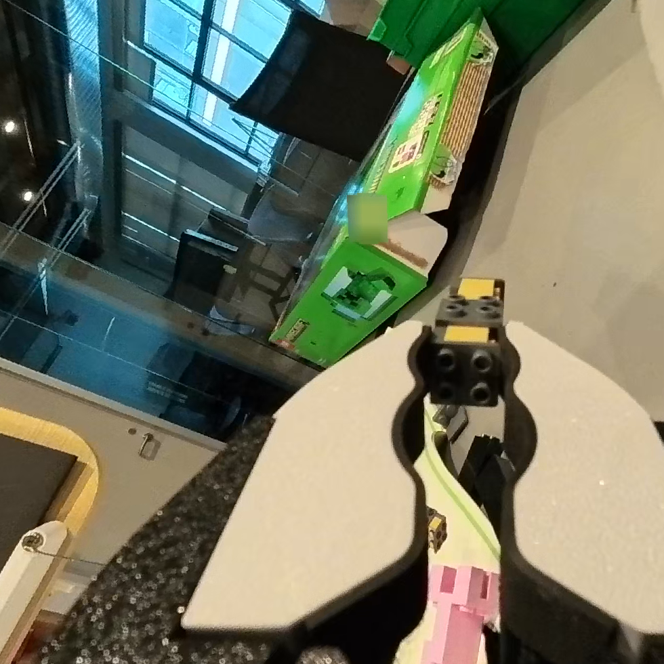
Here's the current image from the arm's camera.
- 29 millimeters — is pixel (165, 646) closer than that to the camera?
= No
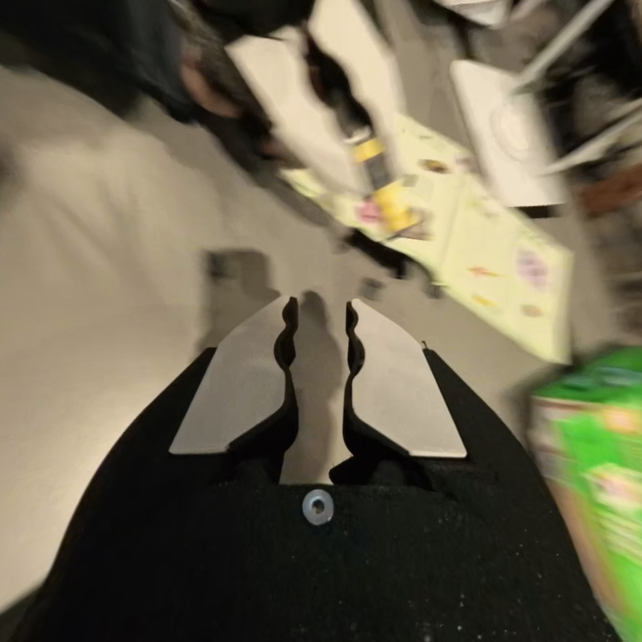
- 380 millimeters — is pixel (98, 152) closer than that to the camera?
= Yes
